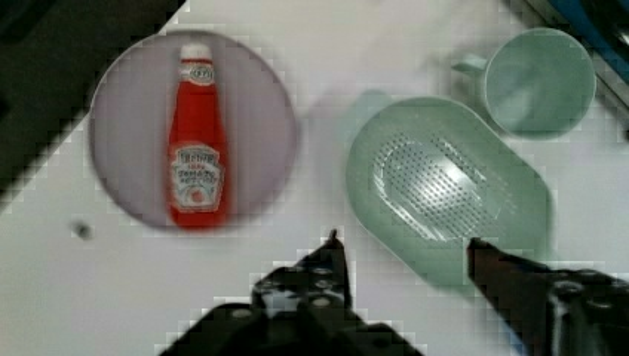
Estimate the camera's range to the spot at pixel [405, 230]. 52.6 cm
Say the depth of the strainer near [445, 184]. 52.7 cm
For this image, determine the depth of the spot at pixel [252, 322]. 10.0 cm
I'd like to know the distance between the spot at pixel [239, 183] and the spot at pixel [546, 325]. 44.7 cm
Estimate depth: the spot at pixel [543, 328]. 12.7 cm
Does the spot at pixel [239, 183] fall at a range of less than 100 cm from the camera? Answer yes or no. Yes
